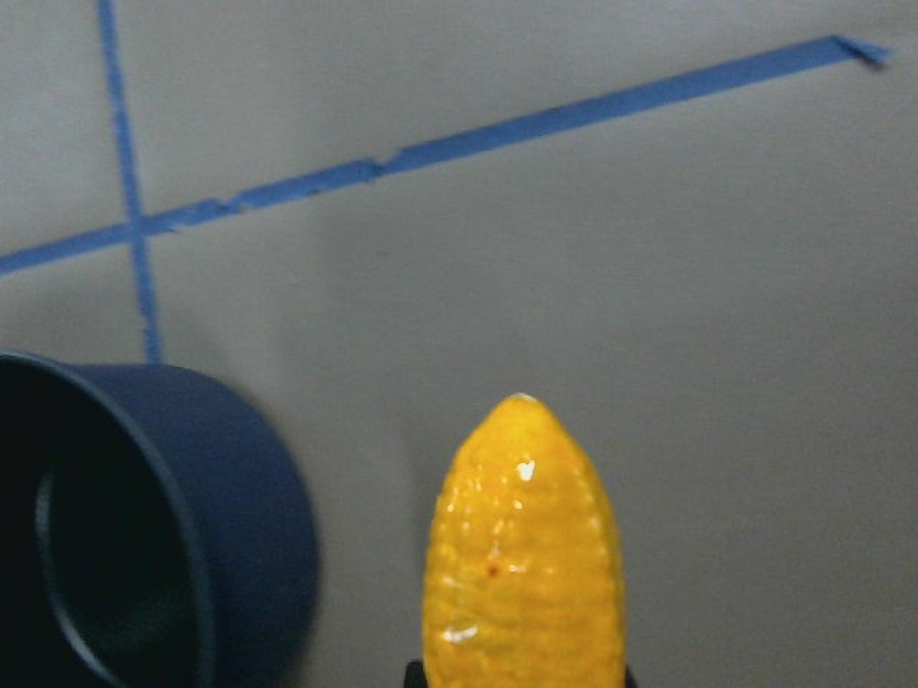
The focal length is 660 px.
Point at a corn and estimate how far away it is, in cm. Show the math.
Location: (527, 553)
Opposite edges: (429, 540), (620, 540)
Apparent span = 620 − 429 = 191 px
Real span ≈ 3.3 cm
Distance from the camera = focal length × real span / apparent span = 660 × 3.3 / 191 = 11.4 cm
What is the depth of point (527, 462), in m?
0.114
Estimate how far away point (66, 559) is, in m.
0.330
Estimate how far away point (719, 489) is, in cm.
24.6
